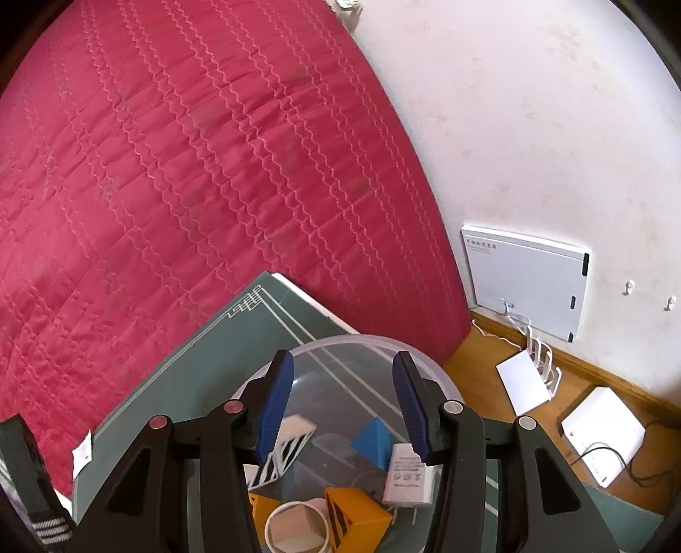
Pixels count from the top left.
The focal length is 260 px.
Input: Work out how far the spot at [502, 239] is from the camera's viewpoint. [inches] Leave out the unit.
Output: 24.2
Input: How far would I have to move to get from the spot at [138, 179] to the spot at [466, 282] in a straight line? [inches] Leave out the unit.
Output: 38.9
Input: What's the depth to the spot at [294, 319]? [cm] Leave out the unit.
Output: 35.7
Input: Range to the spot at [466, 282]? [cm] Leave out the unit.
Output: 86.3
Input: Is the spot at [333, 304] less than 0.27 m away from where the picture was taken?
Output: no
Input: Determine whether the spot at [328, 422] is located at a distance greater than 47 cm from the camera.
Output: no
